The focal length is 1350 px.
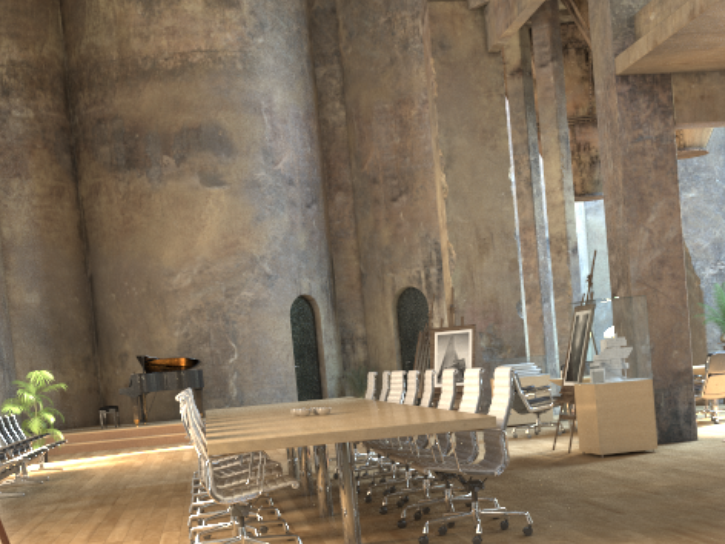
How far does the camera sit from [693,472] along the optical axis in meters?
10.7

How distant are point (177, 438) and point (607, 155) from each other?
39.4 ft

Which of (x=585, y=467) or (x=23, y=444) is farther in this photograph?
(x=23, y=444)

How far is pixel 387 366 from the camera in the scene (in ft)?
93.3

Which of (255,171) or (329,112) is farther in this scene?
(329,112)

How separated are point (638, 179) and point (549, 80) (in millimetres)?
6560

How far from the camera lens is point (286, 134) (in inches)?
1100

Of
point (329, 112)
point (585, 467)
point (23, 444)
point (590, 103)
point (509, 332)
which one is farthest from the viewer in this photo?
point (329, 112)

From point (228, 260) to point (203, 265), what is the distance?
0.48 meters

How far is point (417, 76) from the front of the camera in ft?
91.9

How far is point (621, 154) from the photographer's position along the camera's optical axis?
14125mm

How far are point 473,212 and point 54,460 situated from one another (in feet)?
25.7

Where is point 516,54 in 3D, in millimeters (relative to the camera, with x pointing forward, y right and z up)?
(22311, 2513, 3472)

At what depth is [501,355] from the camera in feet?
68.7

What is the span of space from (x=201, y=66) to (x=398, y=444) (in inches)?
693

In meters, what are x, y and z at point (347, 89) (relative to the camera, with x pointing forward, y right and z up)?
(29.29, -0.27, 3.77)

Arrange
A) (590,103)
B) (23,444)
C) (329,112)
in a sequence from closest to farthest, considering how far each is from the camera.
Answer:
(23,444) < (590,103) < (329,112)

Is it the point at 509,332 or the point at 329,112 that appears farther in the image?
the point at 329,112

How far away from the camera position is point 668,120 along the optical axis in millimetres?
14215

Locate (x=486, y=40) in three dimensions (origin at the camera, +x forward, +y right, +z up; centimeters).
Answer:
(2124, 192, 350)

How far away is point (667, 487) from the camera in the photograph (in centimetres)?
980

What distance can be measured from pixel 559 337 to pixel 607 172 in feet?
19.8

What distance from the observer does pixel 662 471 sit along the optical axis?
437 inches
